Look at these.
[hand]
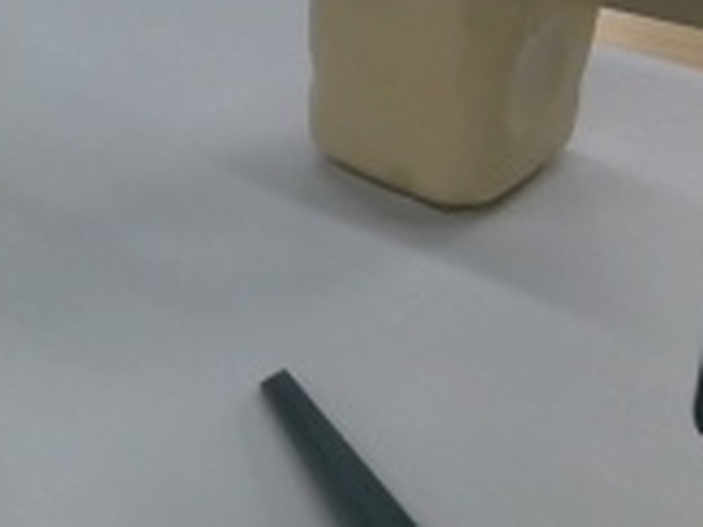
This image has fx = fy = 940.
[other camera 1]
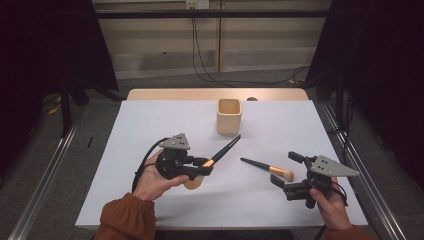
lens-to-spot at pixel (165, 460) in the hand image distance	241 millimeters.
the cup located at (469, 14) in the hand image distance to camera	294 millimeters.
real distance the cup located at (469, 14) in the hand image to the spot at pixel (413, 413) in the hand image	122 millimeters.
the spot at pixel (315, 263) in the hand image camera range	315 millimeters.
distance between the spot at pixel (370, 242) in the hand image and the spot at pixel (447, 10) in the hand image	81 millimeters.
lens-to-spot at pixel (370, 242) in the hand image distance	328 millimeters.
